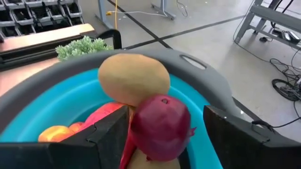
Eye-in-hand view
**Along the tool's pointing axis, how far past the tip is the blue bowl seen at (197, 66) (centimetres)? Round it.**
Roughly 7cm

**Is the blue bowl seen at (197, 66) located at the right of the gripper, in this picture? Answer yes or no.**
Yes

